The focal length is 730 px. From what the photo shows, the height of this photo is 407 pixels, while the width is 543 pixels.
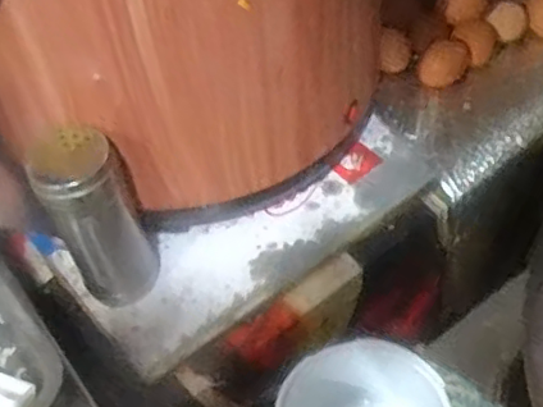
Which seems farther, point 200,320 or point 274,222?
point 274,222

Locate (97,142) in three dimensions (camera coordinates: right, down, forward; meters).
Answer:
(-0.128, -0.044, 0.551)

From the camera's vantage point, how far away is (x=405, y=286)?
2.423ft

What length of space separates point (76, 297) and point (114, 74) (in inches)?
8.70

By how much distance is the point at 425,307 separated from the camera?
0.793m

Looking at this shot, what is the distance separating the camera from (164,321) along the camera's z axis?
0.625 metres

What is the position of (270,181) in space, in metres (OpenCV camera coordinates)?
(0.000, -0.019, 0.630)

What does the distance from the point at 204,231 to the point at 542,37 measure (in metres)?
0.433

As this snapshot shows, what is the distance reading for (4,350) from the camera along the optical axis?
1.906 ft

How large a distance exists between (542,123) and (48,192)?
49.4 centimetres

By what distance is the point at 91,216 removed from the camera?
546 mm

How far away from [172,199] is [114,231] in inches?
2.58

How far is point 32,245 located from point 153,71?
241 mm

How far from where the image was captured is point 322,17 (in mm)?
556

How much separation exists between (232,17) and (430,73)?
31.9 cm

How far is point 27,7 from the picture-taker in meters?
0.493

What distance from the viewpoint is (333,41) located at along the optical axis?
1.901 feet

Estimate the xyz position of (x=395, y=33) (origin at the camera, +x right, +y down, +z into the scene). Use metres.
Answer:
(0.132, -0.180, 0.783)

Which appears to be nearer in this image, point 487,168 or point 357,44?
point 357,44

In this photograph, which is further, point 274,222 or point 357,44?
point 274,222

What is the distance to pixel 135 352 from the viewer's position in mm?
607
